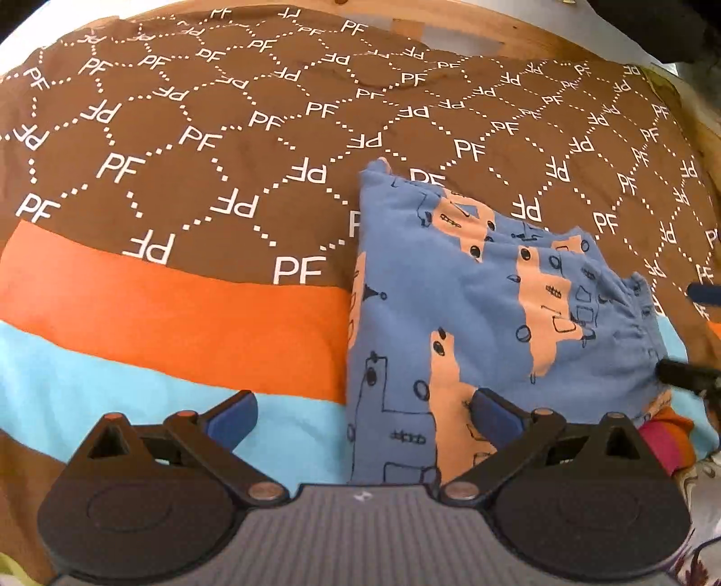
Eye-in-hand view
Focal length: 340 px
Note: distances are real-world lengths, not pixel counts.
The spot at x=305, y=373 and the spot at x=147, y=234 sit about 14 cm from each other.
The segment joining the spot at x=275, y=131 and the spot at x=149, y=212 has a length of 14 cm.
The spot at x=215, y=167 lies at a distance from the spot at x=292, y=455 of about 21 cm.
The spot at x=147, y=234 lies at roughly 18 cm from the camera.
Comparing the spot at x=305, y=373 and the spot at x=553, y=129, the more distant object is the spot at x=553, y=129.
